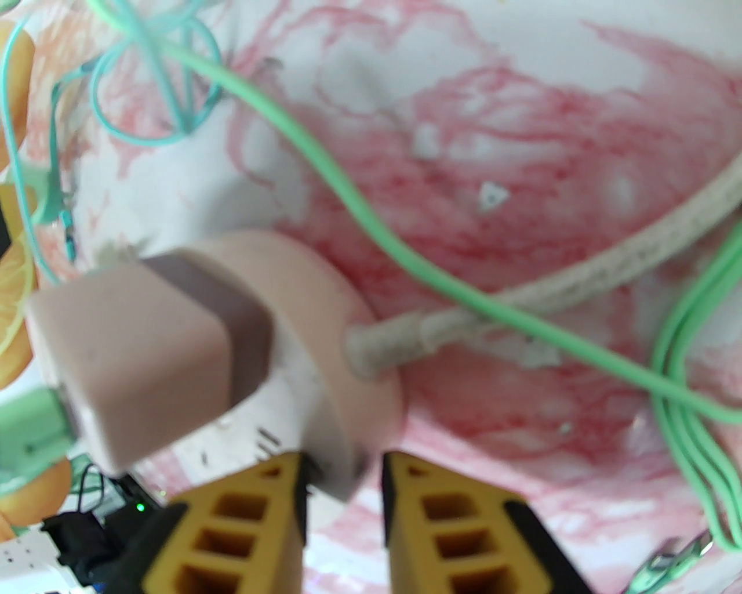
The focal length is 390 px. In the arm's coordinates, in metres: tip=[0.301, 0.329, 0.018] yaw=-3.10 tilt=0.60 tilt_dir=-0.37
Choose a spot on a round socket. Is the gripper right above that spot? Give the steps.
Round socket: pixel (324, 290)
Going straight down, the gripper lands at: (357, 474)
Offset right in the image ≈ -0.012 m
Offset up in the image ≈ 0.046 m
Image right, in the arm's axes = (cos(yaw), sin(yaw)) = (cos(-3.10), sin(-3.10)) = (-0.999, -0.042)
Image up, in the arm's axes = (-sin(yaw), cos(yaw)) = (0.042, -0.999)
Move = offset right × image right + offset up × image up = -0.012 × (-0.999, -0.042) + 0.046 × (0.042, -0.999) = (0.014, -0.045) m
New position = tip + move = (0.301, 0.329) + (0.014, -0.045) = (0.315, 0.284) m
Length of the move = √(0.014² + (-0.045)²) = 0.047 m
Lined up (within 0.02 m)? 0.047 ≥ 0.02, so no
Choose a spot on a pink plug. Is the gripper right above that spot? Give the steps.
Pink plug: pixel (145, 348)
Going straight down, the gripper lands at: (357, 474)
Offset right in the image ≈ -0.019 m
Offset up in the image ≈ 0.045 m
Image right, in the arm's axes = (cos(yaw), sin(yaw)) = (cos(-3.10), sin(-3.10)) = (-0.999, -0.042)
Image up, in the arm's axes = (-sin(yaw), cos(yaw)) = (0.042, -0.999)
Move = offset right × image right + offset up × image up = -0.019 × (-0.999, -0.042) + 0.045 × (0.042, -0.999) = (0.021, -0.044) m
New position = tip + move = (0.301, 0.329) + (0.021, -0.044) = (0.322, 0.285) m
Length of the move = √(0.021² + (-0.044)²) = 0.049 m
Lined up (within 0.02 m)? 0.049 ≥ 0.02, so no
